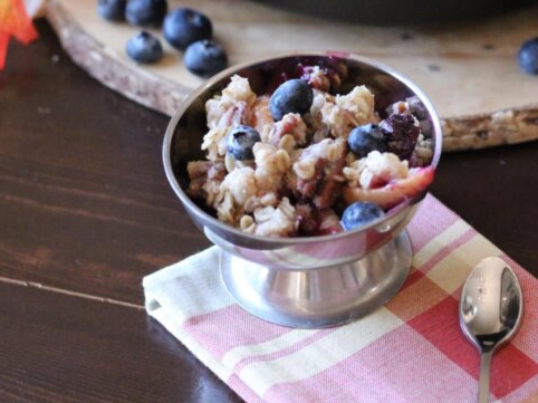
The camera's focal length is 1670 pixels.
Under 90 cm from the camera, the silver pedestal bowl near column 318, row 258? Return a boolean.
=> True
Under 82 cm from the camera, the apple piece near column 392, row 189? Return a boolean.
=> True
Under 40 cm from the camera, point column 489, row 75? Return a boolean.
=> False
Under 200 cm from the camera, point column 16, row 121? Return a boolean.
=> True
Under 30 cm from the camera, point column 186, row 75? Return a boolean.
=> False
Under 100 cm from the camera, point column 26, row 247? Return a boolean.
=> True
